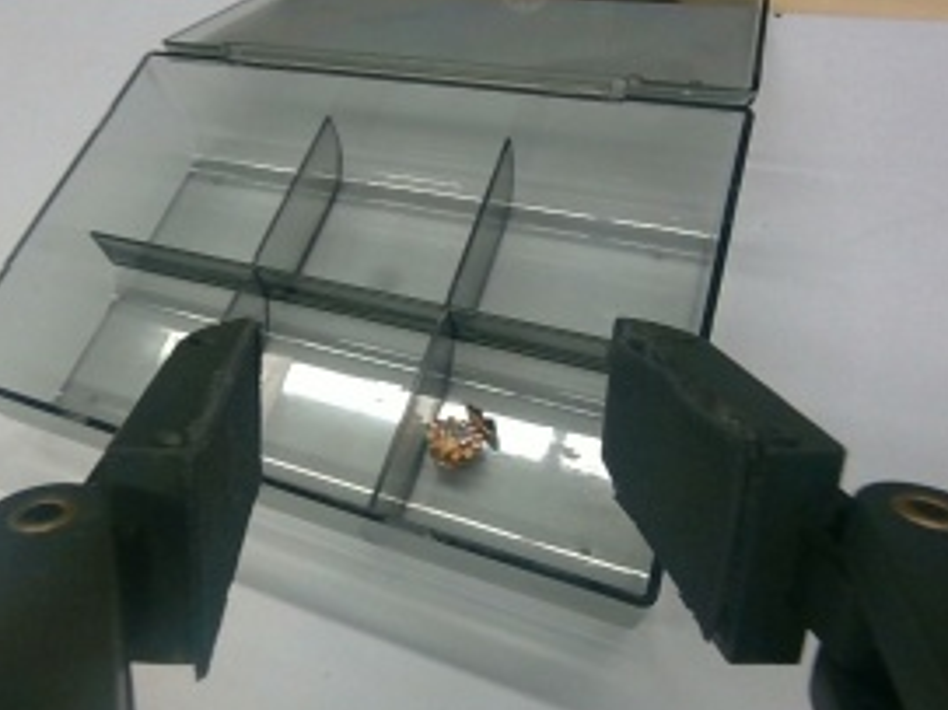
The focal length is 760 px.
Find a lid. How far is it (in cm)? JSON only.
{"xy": [571, 29], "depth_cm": 26.9}
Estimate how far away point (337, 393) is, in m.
0.218
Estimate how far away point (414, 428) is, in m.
0.194
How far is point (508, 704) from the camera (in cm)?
17.0
